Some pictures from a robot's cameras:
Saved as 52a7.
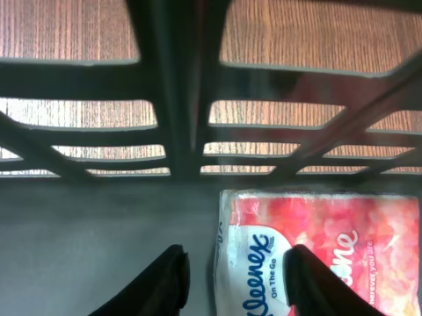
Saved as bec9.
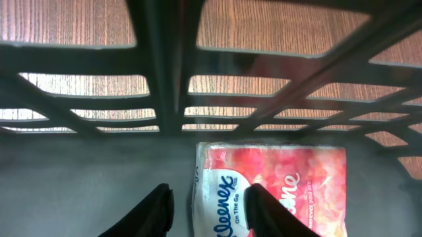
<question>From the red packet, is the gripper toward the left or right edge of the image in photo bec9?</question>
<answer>left</answer>
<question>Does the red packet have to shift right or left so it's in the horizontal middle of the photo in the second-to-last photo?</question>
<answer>left</answer>
